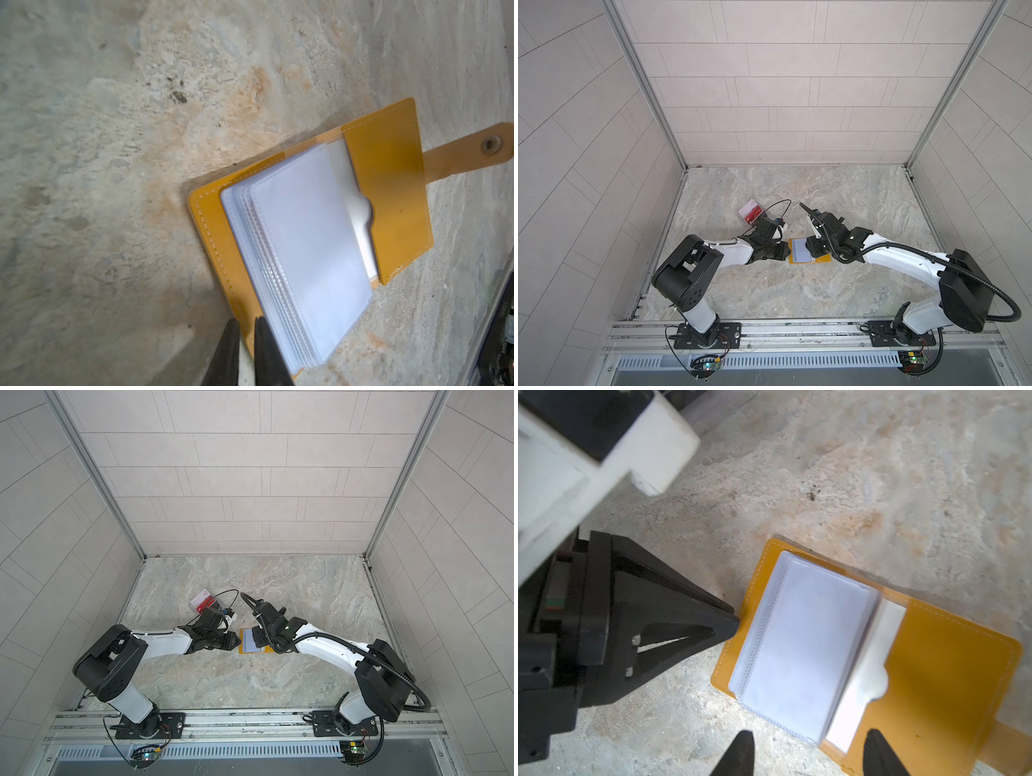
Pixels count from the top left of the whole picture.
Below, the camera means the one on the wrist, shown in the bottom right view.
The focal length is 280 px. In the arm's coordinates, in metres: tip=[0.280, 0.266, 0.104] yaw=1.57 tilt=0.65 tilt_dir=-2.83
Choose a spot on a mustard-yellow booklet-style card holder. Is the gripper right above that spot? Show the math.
Mustard-yellow booklet-style card holder: at (946, 663)
Spot straight below the gripper: (831, 695)
Error right in the picture: about 0.064 m
Error up in the picture: about 0.020 m
Picture right, in the arm's axes = (cos(yaw), sin(yaw)) = (cos(1.57), sin(1.57)) = (0.001, 1.000)
Picture up, in the arm's axes = (-sin(yaw), cos(yaw)) = (-1.000, 0.001)
Move = error right * picture right + error up * picture up = 0.064 * (0.001, 1.000) + 0.020 * (-1.000, 0.001) = (-0.020, 0.064) m
Target = tip + move = (0.280, 0.266) + (-0.020, 0.064) = (0.260, 0.330) m
Distance to move = sqrt((-0.020)^2 + 0.064^2) = 0.067 m
Lined up (within 0.02 m)? 0.067 >= 0.02, so no
